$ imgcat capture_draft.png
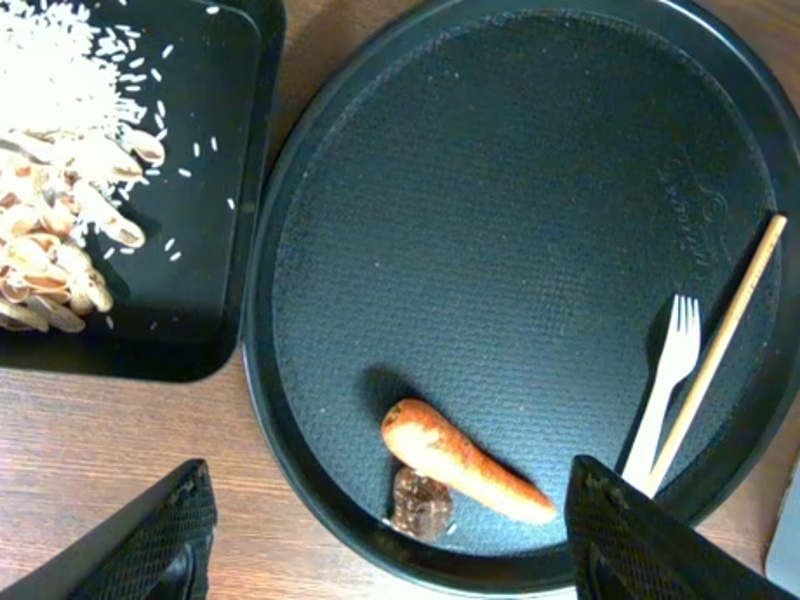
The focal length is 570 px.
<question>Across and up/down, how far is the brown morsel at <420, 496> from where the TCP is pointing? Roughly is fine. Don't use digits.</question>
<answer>right by thirteen millimetres, then down by one hundred eighty-four millimetres</answer>
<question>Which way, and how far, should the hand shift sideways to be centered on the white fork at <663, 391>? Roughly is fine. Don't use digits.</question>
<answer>right by one hundred seventy-one millimetres</answer>
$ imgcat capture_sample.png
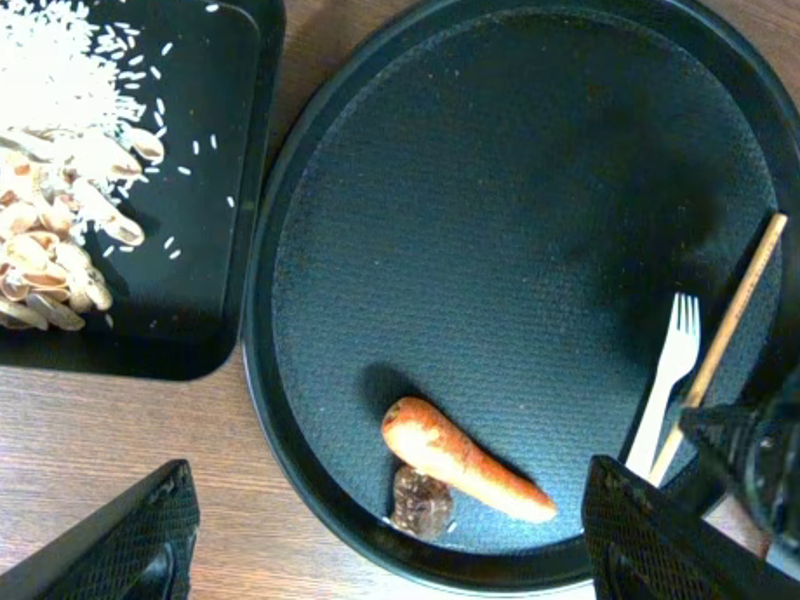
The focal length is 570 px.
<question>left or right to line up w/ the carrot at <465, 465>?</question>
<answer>right</answer>
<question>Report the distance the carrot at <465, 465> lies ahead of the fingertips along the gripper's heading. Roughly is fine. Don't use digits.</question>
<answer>one hundred seventy-seven millimetres</answer>
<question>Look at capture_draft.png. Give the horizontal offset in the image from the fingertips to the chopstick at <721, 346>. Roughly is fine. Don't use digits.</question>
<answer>right by two hundred fourteen millimetres</answer>
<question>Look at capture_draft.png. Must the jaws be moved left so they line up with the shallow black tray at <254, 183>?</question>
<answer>yes</answer>
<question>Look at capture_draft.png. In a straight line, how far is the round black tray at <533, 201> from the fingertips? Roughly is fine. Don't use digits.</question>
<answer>two hundred fifty-five millimetres</answer>
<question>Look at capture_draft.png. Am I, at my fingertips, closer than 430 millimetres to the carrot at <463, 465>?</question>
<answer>yes</answer>
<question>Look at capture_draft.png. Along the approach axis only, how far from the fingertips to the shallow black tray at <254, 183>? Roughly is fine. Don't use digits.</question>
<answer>two hundred one millimetres</answer>
